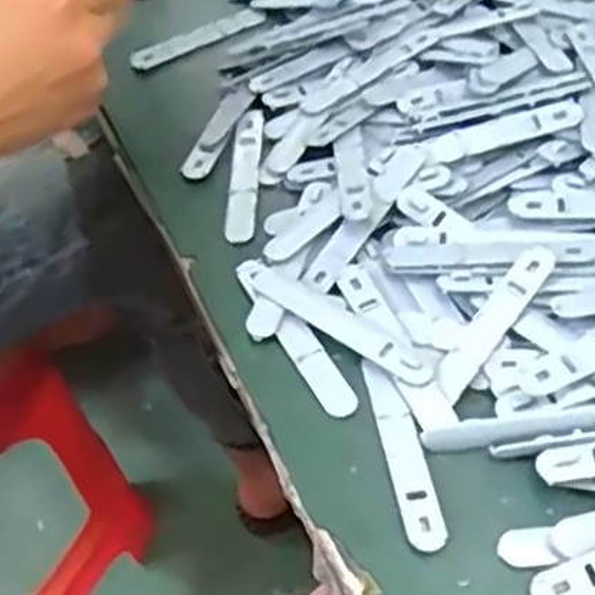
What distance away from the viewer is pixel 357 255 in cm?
43.9

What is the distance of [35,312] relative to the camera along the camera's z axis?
2.233 ft

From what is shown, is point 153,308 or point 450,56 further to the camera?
point 153,308

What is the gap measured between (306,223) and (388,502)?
0.149m

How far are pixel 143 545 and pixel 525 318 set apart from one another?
887mm

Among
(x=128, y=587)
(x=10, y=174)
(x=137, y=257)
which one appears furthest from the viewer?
(x=128, y=587)

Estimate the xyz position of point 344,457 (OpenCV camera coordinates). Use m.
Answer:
(0.020, 0.067, 0.382)

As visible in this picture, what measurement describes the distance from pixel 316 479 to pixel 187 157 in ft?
0.668

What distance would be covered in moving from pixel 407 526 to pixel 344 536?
2.5cm

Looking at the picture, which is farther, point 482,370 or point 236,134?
point 236,134

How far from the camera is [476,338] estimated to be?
406 millimetres

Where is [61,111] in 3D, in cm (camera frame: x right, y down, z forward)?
(-12.2, -9.6, 46.0)

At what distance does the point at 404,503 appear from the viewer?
14.29 inches

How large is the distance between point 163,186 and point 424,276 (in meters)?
0.157

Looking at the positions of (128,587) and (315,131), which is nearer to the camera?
(315,131)

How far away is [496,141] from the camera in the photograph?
462 mm

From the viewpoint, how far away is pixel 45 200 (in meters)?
0.638

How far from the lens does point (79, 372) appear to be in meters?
1.296

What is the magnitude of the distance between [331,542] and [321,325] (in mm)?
104

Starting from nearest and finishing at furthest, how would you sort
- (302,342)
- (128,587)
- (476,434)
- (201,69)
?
(476,434), (302,342), (201,69), (128,587)

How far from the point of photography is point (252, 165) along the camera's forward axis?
0.489 metres

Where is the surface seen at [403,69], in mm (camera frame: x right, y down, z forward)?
(60, -130, 516)

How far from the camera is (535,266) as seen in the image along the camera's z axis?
41.2cm
